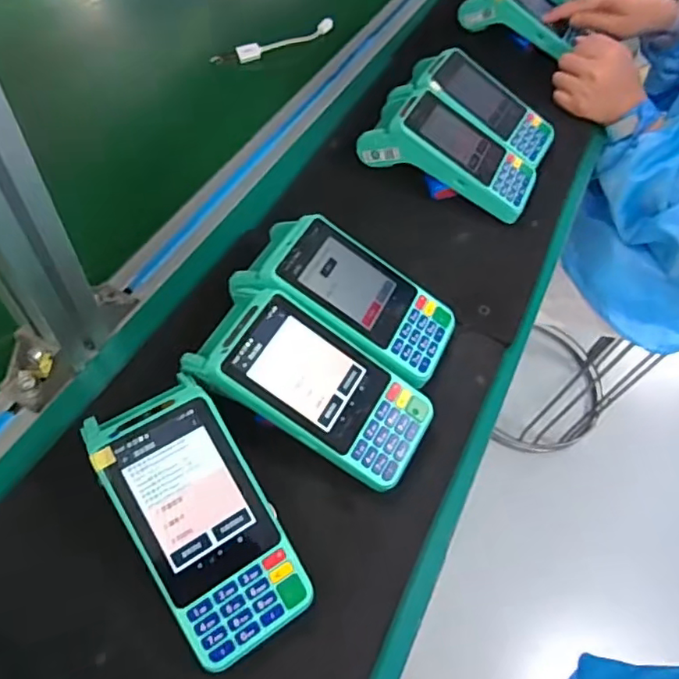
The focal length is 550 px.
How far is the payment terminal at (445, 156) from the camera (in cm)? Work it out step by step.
Edges: (360, 135), (526, 204)
True span: about 17.8 cm
Span in pixels = sqrt((526 - 360)^2 + (204 - 135)^2) = 180 px
Depth = focal length * true span / span in pixels = 550 * 17.8 / 180 = 54.4 cm
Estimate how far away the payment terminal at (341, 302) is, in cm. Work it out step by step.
Edges: (263, 249), (450, 340)
True span: about 16.3 cm
Span in pixels = sqrt((450 - 263)^2 + (340 - 249)^2) = 208 px
Depth = focal length * true span / span in pixels = 550 * 16.3 / 208 = 43.1 cm
